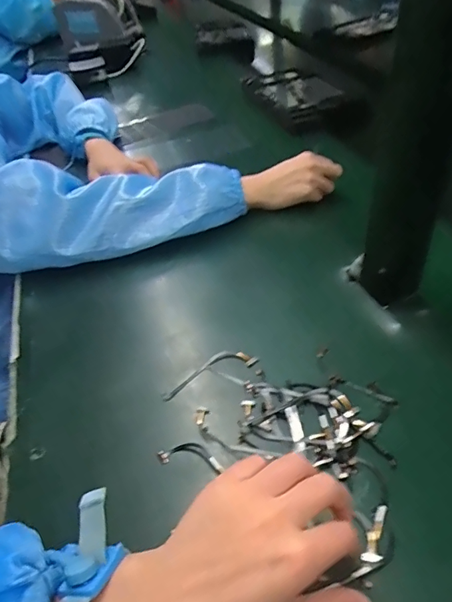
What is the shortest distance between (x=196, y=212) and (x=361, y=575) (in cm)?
40.2

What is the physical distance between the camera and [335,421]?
0.354m

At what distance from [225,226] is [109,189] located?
150 millimetres

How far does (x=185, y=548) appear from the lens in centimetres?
23.9

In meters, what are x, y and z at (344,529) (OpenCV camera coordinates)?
(0.067, 0.128, 0.256)

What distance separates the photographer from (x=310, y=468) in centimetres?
26.8

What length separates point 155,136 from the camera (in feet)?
2.813

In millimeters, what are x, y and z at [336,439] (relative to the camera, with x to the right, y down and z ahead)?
(84, 105, 344)

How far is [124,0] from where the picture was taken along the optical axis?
1489 mm

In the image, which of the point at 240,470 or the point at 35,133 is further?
the point at 35,133

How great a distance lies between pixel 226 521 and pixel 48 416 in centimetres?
21.6

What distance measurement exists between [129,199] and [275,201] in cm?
18.6

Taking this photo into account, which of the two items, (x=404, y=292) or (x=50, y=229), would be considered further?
(x=50, y=229)

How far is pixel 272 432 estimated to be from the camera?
0.355 m

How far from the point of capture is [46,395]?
413 millimetres

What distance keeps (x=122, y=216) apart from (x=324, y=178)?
262mm

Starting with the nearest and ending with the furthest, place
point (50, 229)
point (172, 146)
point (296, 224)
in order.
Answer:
1. point (50, 229)
2. point (296, 224)
3. point (172, 146)

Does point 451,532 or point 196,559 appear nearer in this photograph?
point 196,559

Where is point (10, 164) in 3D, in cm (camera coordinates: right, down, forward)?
(-26.6, -16.9, 56.4)

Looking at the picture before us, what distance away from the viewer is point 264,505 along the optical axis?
24.7 cm

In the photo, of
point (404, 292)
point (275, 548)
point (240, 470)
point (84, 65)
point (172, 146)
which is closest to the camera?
point (275, 548)

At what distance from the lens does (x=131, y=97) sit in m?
1.118

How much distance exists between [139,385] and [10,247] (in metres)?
0.271
